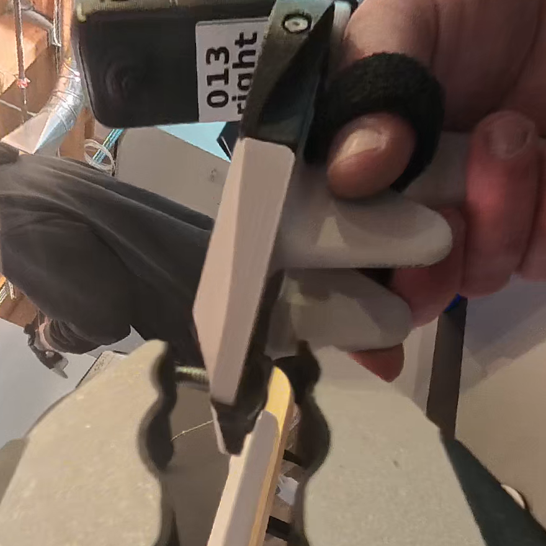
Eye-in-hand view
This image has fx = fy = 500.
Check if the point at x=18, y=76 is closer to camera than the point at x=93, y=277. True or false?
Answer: false
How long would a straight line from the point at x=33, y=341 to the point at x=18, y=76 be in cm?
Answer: 317 cm
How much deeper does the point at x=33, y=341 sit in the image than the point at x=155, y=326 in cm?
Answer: 43 cm
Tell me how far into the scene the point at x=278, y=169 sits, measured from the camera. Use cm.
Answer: 13 cm
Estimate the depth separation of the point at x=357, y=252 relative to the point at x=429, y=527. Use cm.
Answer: 6 cm
